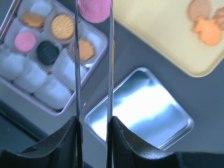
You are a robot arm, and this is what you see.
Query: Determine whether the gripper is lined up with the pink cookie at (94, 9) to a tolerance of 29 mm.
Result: no
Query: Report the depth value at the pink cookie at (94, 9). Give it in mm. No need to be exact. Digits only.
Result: 144
